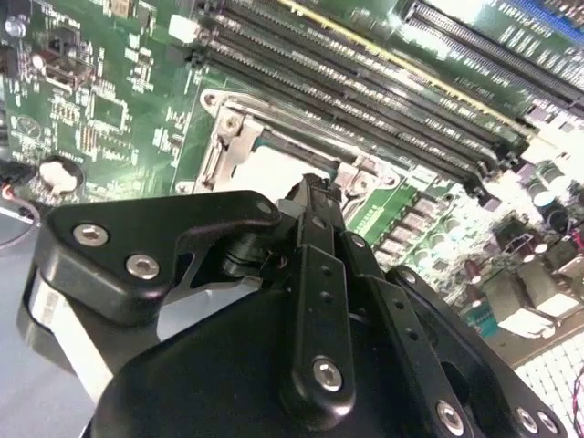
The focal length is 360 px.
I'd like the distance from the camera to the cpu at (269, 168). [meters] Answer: Approximately 0.176 m.
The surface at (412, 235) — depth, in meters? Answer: Around 0.200 m.
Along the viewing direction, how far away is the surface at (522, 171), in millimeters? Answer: 149 mm, roughly.
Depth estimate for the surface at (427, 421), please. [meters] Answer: The depth is 0.062 m.
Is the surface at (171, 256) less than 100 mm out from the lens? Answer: Yep
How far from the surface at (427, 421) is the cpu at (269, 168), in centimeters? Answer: approx 13.3 cm
